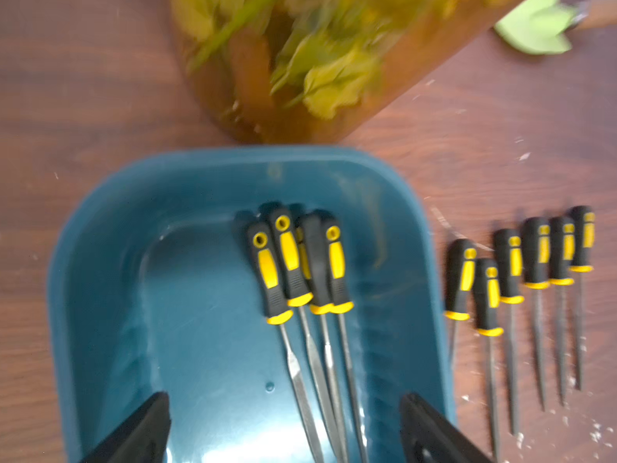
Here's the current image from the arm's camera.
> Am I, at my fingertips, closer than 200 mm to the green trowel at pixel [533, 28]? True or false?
False
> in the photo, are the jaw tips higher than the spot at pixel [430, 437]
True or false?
True
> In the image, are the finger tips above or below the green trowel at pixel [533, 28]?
Below
